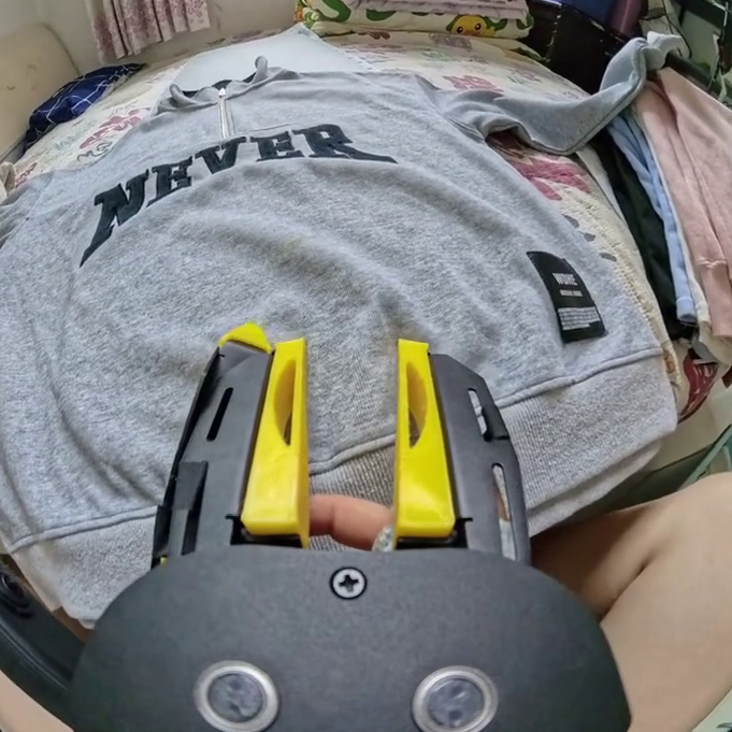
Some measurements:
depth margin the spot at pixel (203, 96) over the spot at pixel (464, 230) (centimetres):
15
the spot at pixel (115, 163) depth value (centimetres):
35
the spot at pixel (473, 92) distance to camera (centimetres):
46
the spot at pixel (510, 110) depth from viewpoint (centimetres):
45
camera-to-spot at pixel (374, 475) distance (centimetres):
18
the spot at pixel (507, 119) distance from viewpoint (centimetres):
37
